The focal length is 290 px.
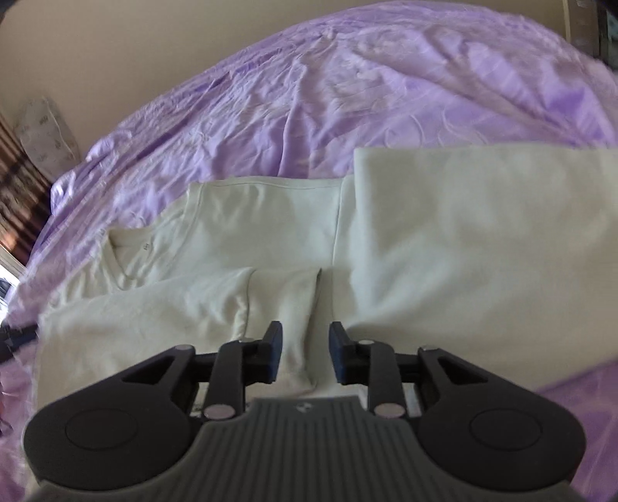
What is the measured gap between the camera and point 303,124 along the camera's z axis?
12.58 inches

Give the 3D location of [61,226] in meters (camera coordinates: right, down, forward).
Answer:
(-0.581, -0.079, 0.501)

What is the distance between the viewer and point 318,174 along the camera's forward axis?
0.276 meters

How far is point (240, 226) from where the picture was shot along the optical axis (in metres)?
0.267

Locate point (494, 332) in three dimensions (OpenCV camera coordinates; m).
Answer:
(0.087, 0.033, 0.109)

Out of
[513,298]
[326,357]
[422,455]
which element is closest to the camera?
[422,455]

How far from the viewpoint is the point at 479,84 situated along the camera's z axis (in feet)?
0.801

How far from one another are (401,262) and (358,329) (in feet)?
0.156

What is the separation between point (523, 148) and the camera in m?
0.160

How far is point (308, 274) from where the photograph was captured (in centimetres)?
20.7

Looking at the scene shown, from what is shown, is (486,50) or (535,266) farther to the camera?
(486,50)

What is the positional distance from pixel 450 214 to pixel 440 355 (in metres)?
0.110

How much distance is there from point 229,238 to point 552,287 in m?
0.254

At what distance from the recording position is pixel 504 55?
0.788 ft

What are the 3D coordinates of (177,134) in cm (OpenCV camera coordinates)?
(-26.5, -25.7, 51.5)

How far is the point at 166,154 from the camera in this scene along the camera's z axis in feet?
1.513

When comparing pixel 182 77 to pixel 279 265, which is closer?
pixel 279 265

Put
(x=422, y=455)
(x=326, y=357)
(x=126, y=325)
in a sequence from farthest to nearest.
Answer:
(x=126, y=325) > (x=326, y=357) > (x=422, y=455)

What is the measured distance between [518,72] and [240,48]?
1.521m

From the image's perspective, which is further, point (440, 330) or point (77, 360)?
point (77, 360)

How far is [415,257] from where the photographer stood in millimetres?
162

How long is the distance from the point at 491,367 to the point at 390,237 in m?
0.097

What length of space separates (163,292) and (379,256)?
0.213 m
